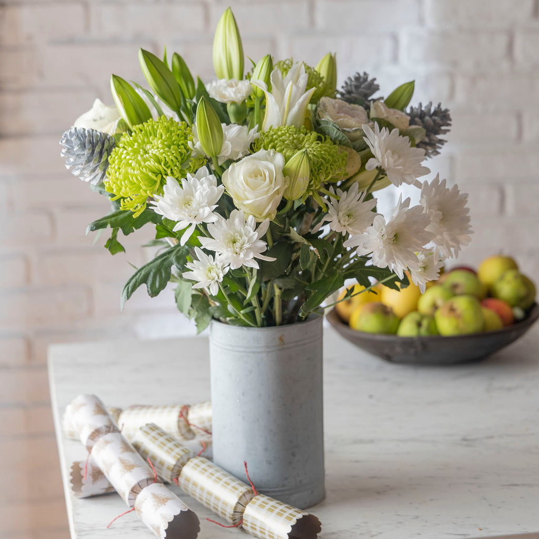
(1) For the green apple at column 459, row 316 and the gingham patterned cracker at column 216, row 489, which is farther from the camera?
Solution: the green apple
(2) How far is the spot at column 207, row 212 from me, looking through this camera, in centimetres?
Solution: 97.1 cm
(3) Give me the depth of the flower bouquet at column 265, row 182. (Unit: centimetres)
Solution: 96.4 cm
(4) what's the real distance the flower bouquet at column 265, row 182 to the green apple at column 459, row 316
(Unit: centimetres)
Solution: 66.5 cm
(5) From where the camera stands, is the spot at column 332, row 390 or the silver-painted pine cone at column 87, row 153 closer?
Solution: the silver-painted pine cone at column 87, row 153
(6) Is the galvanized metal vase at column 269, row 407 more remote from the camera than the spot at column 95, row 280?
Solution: no
